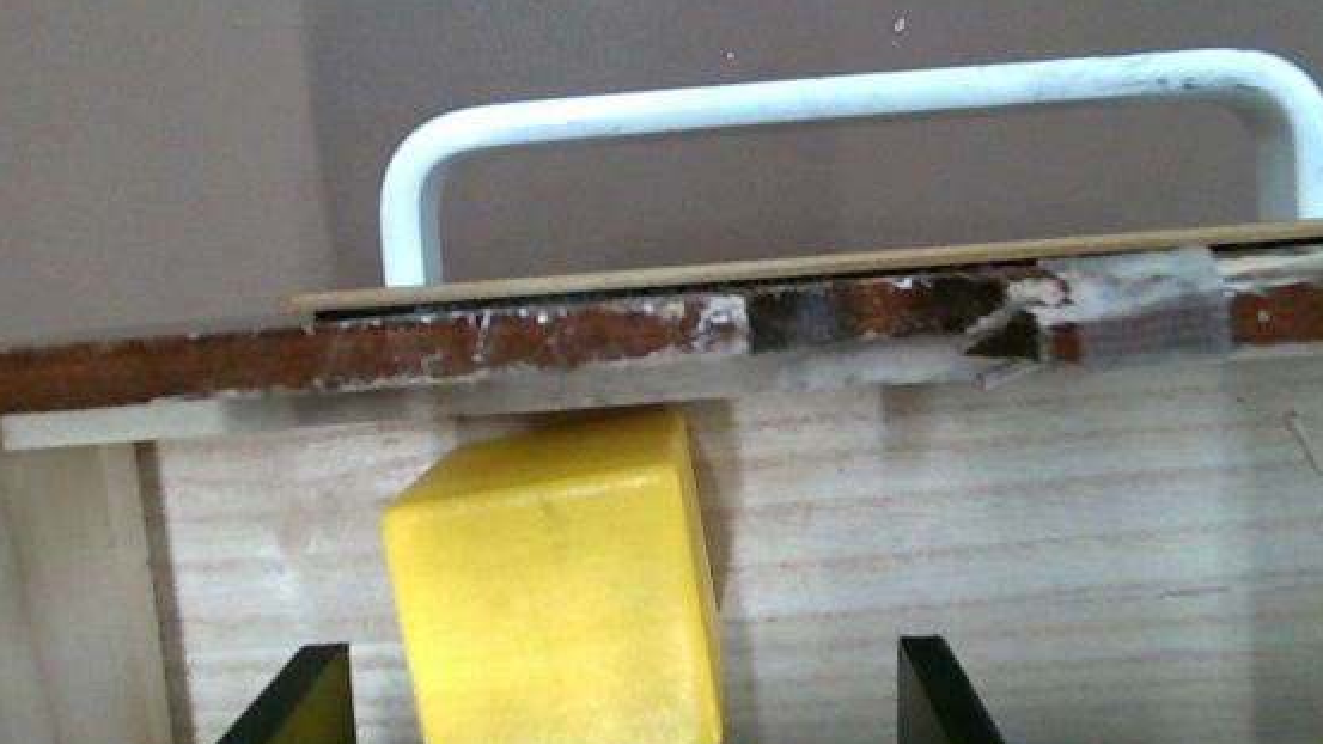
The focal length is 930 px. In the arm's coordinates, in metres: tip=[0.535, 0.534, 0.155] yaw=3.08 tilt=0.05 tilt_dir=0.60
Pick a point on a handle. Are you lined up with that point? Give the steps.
Handle: at (1259, 87)
Spot straight below the gripper: (626, 656)
Offset right in the image ~ 0.110 m
Offset up in the image ~ 0.098 m
Image right, in the arm's axes = (cos(yaw), sin(yaw)) = (cos(3.08), sin(3.08)) = (-0.998, 0.062)
Image up, in the arm's axes = (-sin(yaw), cos(yaw)) = (-0.062, -0.998)
Move = offset right * image right + offset up * image up = 0.110 * (-0.998, 0.062) + 0.098 * (-0.062, -0.998) = (-0.116, -0.091) m
Goal = tip + move = (0.535, 0.534) + (-0.116, -0.091) = (0.419, 0.443) m
Distance to move = sqrt((-0.116)**2 + (-0.091)**2) = 0.147 m
Lined up (within 0.02 m)? 0.147 >= 0.02, so no
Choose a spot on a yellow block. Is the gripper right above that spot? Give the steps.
Yellow block: at (546, 553)
Spot straight below the gripper: (626, 656)
Offset right in the image ~ -0.011 m
Offset up in the image ~ 0.026 m
Image right, in the arm's axes = (cos(yaw), sin(yaw)) = (cos(3.08), sin(3.08)) = (-0.998, 0.062)
Image up, in the arm's axes = (-sin(yaw), cos(yaw)) = (-0.062, -0.998)
Move = offset right * image right + offset up * image up = -0.011 * (-0.998, 0.062) + 0.026 * (-0.062, -0.998) = (0.009, -0.027) m
Goal = tip + move = (0.535, 0.534) + (0.009, -0.027) = (0.544, 0.507) m
Distance to move = sqrt(0.009**2 + (-0.027)**2) = 0.028 m
Lined up (within 0.02 m)? 0.028 >= 0.02, so no
